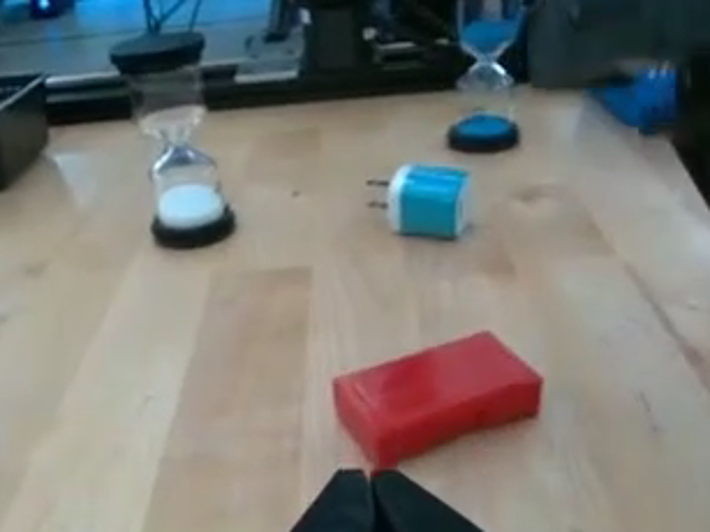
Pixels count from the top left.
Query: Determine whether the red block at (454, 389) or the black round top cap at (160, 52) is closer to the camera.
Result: Out of the red block at (454, 389) and the black round top cap at (160, 52), closest to the camera is the red block.
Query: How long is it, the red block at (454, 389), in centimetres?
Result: From one end to the other, the red block at (454, 389) is roughly 6.4 centimetres.
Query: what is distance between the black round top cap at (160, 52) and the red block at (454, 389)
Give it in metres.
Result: The real-world distance between the black round top cap at (160, 52) and the red block at (454, 389) is approximately 0.215 metres.
